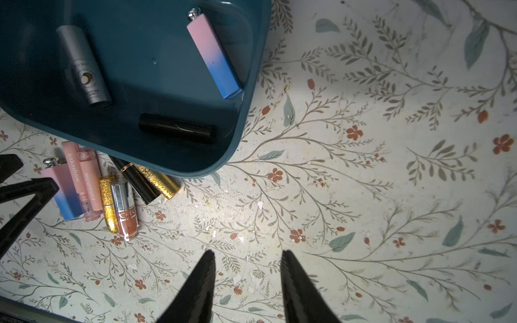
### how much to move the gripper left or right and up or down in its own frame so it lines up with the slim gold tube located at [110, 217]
To center the slim gold tube located at [110, 217] on the tool axis, the gripper moves 18.4 cm left and 8.2 cm down.

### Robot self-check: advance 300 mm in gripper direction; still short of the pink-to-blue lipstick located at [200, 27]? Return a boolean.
false

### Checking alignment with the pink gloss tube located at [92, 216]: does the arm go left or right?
Looks like left.

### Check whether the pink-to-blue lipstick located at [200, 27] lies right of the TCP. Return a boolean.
false

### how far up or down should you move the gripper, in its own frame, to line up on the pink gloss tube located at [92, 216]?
The up/down offset of the pink gloss tube located at [92, 216] from the tool axis, in the gripper frame, is 8.7 cm down.

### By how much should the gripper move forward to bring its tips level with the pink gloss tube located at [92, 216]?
About 12.2 cm.

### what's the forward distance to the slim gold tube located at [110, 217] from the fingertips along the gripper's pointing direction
Estimated 11.6 cm.

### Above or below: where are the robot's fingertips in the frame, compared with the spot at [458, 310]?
In the frame, the robot's fingertips are above the spot at [458, 310].

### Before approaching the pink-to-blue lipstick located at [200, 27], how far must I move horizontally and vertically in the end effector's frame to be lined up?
Move the gripper 4.6 cm left and 11.3 cm up.

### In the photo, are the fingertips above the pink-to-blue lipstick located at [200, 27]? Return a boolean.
False.

